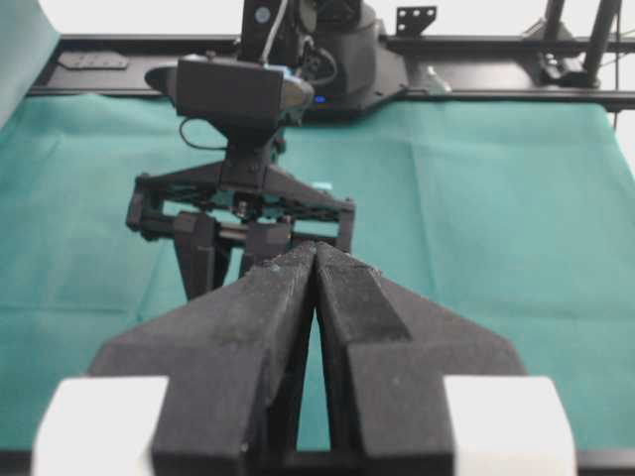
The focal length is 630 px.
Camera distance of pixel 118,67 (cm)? The depth is 79.3 centimetres.
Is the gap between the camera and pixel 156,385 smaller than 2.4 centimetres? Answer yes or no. No.
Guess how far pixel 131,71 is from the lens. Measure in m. Looks like 0.785 metres.
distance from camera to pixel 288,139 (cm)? Depth: 67.5 centimetres.
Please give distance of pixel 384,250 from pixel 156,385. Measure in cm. Around 48.7 centimetres, point to point.
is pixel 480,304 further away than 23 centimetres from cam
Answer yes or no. Yes.
